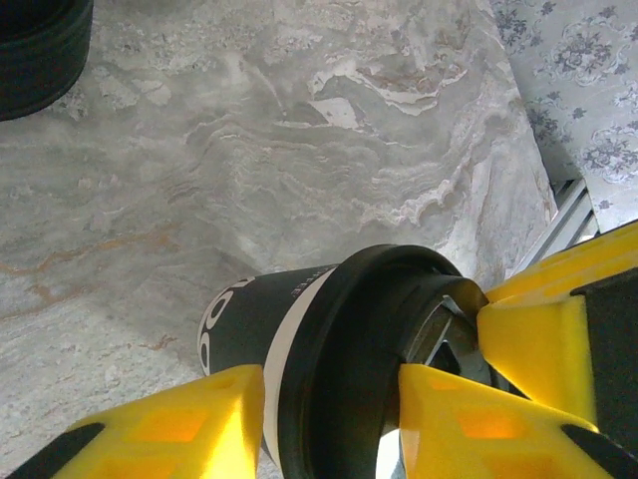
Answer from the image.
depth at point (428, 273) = 121 millimeters
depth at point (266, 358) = 113 millimeters
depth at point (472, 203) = 330 millimeters
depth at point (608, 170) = 441 millimeters
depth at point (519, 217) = 374 millimeters
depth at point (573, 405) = 90 millimeters
